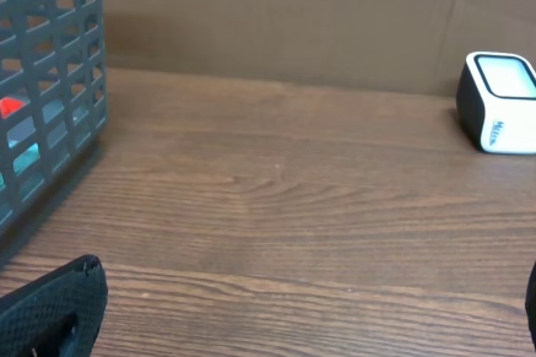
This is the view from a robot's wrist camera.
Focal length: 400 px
remaining end effector advance to the basket @ column 10, row 39: 18 centimetres.
the basket @ column 10, row 39 lateral side relative to the gripper: Left.
